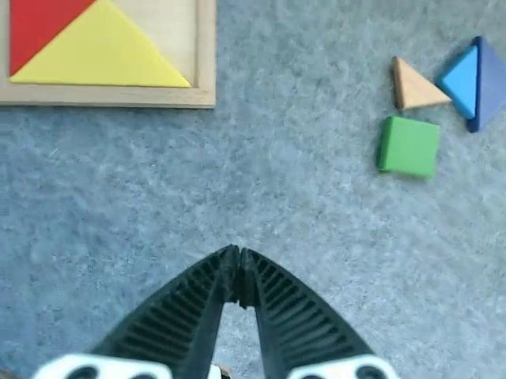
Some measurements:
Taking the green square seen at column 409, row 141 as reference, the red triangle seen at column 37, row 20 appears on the left side in the photo.
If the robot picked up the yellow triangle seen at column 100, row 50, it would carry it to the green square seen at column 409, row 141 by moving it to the right in the frame.
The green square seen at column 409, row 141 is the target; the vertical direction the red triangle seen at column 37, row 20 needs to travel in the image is down.
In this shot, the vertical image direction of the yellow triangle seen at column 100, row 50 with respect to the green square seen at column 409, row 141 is up.
